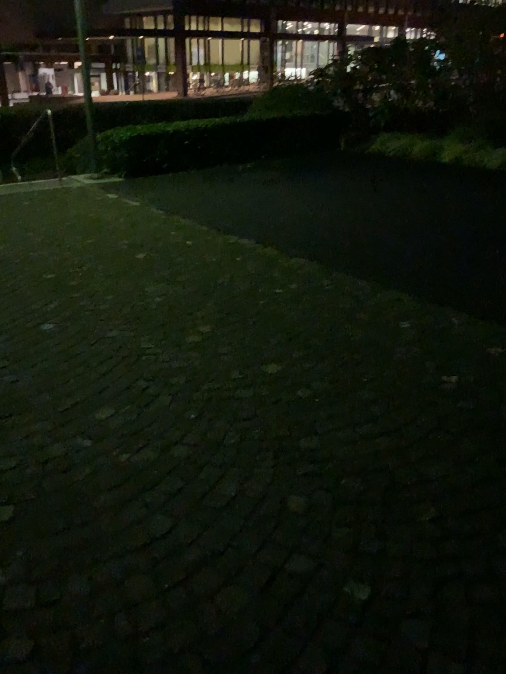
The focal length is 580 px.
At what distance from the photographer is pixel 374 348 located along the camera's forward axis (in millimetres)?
3411

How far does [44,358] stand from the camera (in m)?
3.30

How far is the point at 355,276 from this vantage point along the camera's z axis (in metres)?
4.53

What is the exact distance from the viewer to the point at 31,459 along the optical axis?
2.45 metres

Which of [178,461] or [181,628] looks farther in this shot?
[178,461]

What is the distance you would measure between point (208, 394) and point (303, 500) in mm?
890

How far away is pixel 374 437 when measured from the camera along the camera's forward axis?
8.49 ft

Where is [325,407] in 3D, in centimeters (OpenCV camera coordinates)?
(35, 34, 281)

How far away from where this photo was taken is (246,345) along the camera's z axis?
3440 mm

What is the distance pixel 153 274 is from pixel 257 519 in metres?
2.81

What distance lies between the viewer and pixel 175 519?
2144 millimetres

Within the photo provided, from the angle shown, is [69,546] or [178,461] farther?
[178,461]

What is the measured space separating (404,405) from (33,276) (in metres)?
3.13

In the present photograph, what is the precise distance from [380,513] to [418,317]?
194 cm

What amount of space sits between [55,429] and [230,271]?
7.50 ft

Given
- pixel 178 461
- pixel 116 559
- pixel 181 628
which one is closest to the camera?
pixel 181 628

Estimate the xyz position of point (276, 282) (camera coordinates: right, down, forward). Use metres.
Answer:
(0.18, -0.41, 4.40)

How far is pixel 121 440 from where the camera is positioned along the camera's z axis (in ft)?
8.50

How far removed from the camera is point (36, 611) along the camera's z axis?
178 cm

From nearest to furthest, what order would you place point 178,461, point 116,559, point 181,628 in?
point 181,628, point 116,559, point 178,461

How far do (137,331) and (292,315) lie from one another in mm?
1016

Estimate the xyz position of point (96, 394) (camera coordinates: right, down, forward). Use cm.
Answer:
(-79, 29, 294)
